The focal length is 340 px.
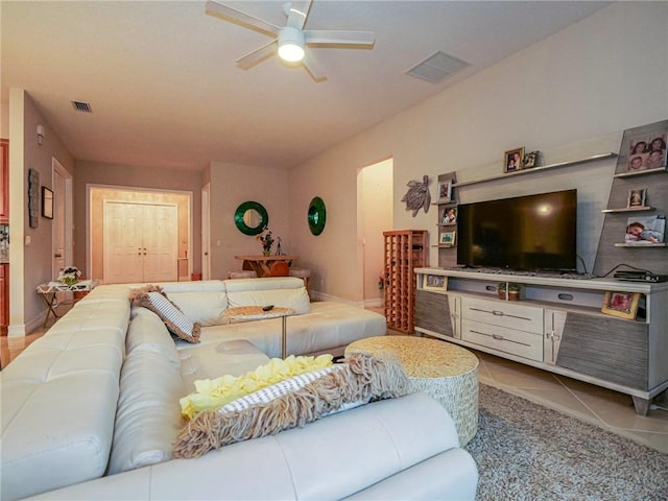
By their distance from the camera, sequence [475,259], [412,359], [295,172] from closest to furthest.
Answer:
[412,359], [475,259], [295,172]

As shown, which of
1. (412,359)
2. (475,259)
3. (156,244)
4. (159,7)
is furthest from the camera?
(156,244)

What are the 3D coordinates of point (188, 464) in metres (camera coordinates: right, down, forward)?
(-0.26, 0.38, 0.60)

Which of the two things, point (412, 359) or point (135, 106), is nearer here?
point (412, 359)

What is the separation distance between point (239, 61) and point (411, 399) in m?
2.75

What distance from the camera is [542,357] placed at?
249 cm

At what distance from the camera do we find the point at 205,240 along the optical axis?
717 cm

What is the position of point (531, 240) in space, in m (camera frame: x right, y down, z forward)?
(1.64, -0.08, 2.79)

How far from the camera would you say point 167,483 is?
56cm

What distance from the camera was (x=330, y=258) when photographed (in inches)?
237

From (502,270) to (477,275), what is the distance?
220mm

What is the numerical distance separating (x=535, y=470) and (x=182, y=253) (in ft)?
30.0

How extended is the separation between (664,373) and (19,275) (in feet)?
19.0

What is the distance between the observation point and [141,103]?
4027 millimetres

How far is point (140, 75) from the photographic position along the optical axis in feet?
11.1

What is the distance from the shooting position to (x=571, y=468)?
1553mm

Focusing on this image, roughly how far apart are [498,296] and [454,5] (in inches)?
91.9

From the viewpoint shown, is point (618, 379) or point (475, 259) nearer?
point (618, 379)

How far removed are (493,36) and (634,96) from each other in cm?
114

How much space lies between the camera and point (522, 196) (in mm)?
2883

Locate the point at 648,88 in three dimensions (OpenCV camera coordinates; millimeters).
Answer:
(2131, -1099, 2279)

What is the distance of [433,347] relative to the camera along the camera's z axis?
2092mm

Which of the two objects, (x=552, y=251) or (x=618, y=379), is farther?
(x=552, y=251)
